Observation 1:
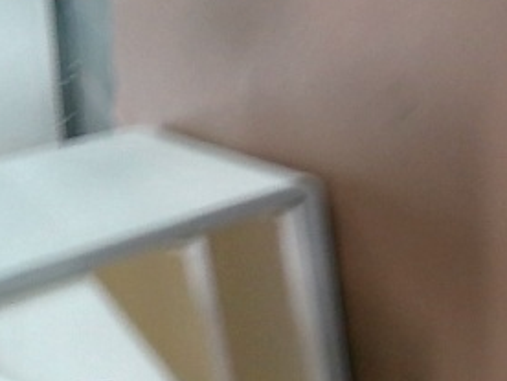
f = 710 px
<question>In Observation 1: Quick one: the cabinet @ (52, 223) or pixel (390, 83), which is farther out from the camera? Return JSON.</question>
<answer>{"result": "cabinet @ (52, 223)"}</answer>
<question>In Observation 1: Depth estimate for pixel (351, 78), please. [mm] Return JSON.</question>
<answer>{"result_mm": 408}</answer>
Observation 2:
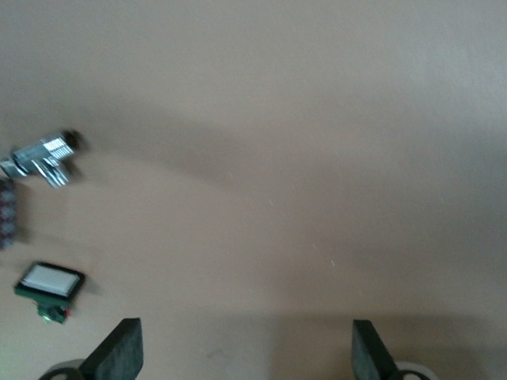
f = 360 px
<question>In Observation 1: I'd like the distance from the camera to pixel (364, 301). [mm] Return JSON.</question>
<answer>{"result_mm": 457}</answer>
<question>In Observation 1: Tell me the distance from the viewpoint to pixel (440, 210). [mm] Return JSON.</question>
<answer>{"result_mm": 362}</answer>
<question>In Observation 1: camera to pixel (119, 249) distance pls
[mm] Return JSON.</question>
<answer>{"result_mm": 403}</answer>
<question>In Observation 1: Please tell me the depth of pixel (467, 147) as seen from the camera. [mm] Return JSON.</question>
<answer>{"result_mm": 330}</answer>
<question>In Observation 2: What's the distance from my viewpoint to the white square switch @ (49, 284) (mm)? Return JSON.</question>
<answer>{"result_mm": 332}</answer>
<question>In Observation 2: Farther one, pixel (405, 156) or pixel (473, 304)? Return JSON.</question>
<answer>{"result": "pixel (473, 304)"}</answer>
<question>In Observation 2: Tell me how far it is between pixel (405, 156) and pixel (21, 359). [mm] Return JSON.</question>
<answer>{"result_mm": 467}</answer>
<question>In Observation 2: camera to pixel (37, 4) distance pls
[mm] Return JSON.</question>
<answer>{"result_mm": 257}</answer>
